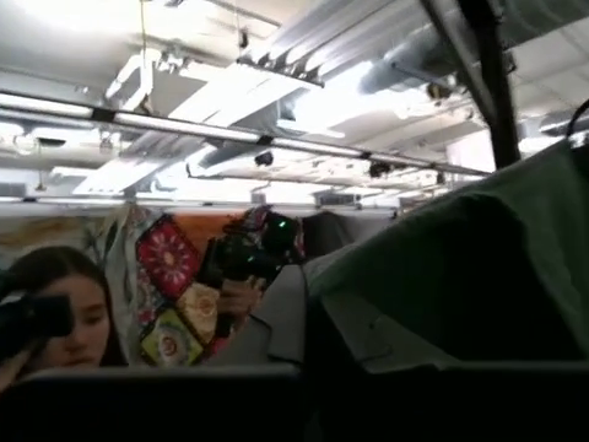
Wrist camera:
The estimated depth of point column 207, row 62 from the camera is 275 centimeters.
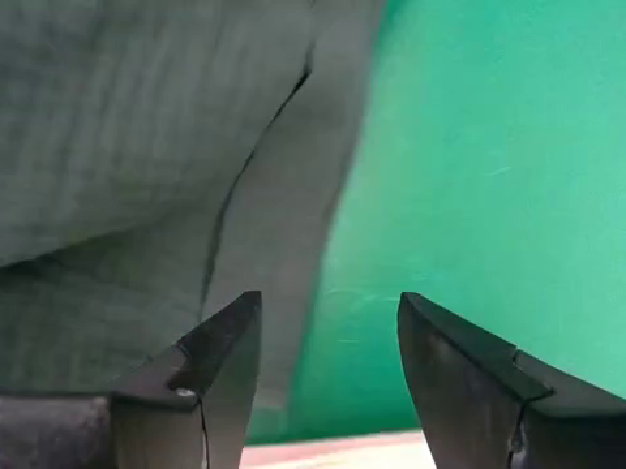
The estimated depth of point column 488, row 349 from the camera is 7 centimeters.
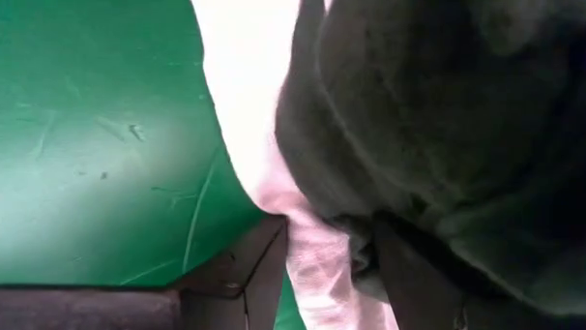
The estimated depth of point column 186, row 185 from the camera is 9 centimeters.
